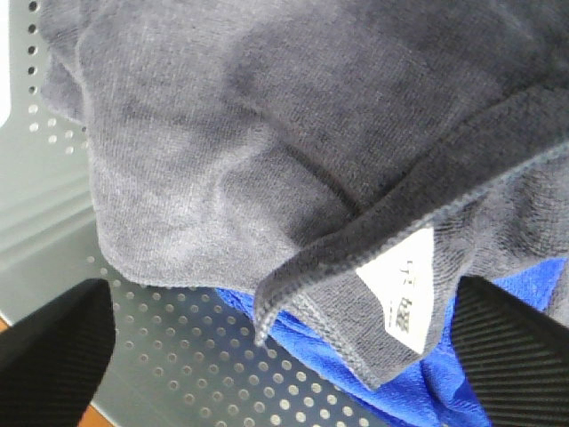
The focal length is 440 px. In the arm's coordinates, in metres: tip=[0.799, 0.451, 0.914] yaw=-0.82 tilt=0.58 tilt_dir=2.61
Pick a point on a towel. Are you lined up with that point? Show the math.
Towel: at (268, 133)
Spot straight below the gripper: (302, 286)
Offset right in the picture: about -0.043 m
Offset up in the picture: about 0.023 m
Picture right, in the arm's axes = (cos(yaw), sin(yaw)) = (cos(-0.82), sin(-0.82)) = (0.682, -0.731)
Picture up, in the arm's axes = (-sin(yaw), cos(yaw)) = (0.731, 0.682)
Move = offset right * picture right + offset up * picture up = -0.043 * (0.682, -0.731) + 0.023 * (0.731, 0.682) = (-0.013, 0.047) m
Target = tip + move = (0.799, 0.451) + (-0.013, 0.047) = (0.786, 0.498) m
Length of the move = sqrt((-0.013)^2 + 0.047^2) = 0.049 m
Lined up (within 0.02 m)? 0.049 >= 0.02, so no
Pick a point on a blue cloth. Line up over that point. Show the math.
Blue cloth: at (444, 391)
Spot straight below the gripper: (302, 286)
Offset right in the picture: about 0.043 m
Offset up in the picture: about -0.130 m
Picture right, in the arm's axes = (cos(yaw), sin(yaw)) = (cos(-0.82), sin(-0.82)) = (0.682, -0.731)
Picture up, in the arm's axes = (-sin(yaw), cos(yaw)) = (0.731, 0.682)
Move = offset right * picture right + offset up * picture up = 0.043 * (0.682, -0.731) + (-0.130) * (0.731, 0.682) = (-0.066, -0.120) m
Target = tip + move = (0.799, 0.451) + (-0.066, -0.120) = (0.733, 0.331) m
Length of the move = sqrt((-0.066)^2 + (-0.120)^2) = 0.137 m
Lined up before the move (within 0.02 m)? 0.137 >= 0.02, so no
